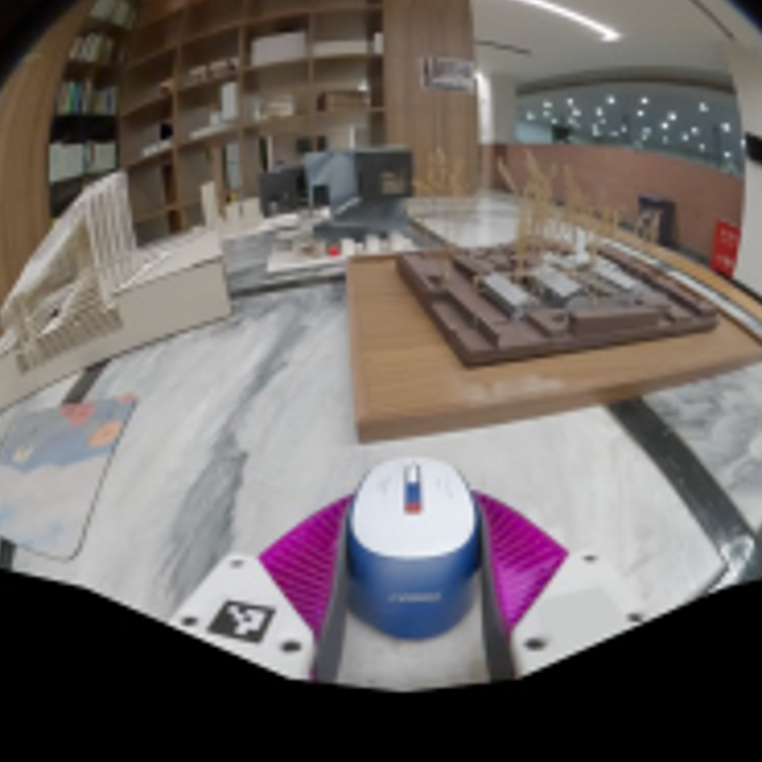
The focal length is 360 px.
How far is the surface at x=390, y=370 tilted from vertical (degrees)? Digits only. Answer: 89
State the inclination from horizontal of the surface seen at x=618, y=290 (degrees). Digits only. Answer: 14
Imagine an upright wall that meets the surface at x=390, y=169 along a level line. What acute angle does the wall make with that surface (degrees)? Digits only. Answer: 0
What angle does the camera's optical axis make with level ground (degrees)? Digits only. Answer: 35
